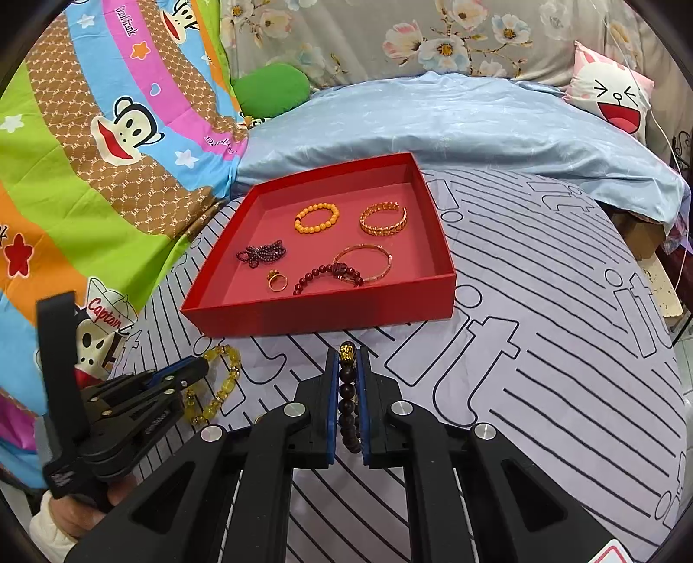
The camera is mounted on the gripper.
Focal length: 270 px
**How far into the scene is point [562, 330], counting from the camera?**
About 164 mm.

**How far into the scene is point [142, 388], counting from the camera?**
About 164 mm.

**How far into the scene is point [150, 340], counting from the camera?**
About 277 mm.

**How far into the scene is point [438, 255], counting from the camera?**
About 219 mm.

